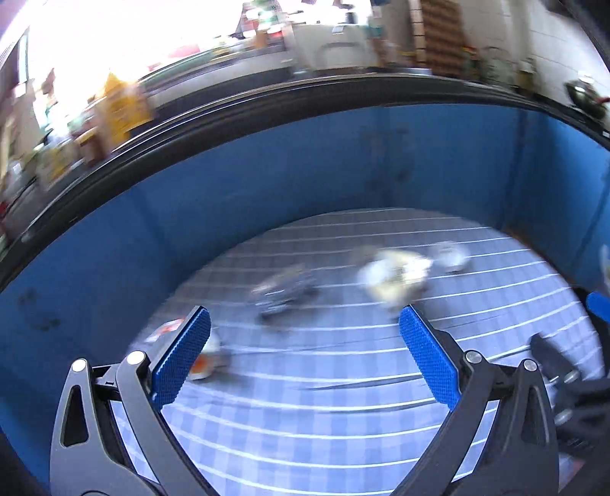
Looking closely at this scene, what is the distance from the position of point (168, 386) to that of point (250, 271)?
21.8 centimetres

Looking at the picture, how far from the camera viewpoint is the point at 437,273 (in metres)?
0.226

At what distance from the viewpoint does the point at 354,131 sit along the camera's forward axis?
1.009 ft

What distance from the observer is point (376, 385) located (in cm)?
15.8

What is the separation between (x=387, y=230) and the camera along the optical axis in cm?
29.0

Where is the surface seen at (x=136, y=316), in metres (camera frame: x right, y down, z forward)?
(-0.299, 0.125, 0.328)

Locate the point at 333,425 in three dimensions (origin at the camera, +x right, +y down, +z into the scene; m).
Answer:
(0.022, 0.135, 0.139)

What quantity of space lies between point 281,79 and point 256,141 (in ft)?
1.918

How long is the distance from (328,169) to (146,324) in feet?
1.067

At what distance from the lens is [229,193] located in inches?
11.44

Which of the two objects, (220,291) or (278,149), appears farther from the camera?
(278,149)

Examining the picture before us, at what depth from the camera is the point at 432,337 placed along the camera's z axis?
3.01 inches

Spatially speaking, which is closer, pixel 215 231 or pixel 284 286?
pixel 284 286

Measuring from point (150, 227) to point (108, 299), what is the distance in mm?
166

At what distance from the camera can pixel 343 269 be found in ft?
0.844

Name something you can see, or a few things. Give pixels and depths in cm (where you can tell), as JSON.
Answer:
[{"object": "blue-and-white checked tablecloth", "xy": [324, 382], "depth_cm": 16.8}, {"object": "silvery crumpled wrapper", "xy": [284, 292], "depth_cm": 21.5}, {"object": "red-and-white wrapper", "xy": [202, 357]}]

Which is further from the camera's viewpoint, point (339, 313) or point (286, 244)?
point (286, 244)

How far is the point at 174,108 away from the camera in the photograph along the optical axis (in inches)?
22.55
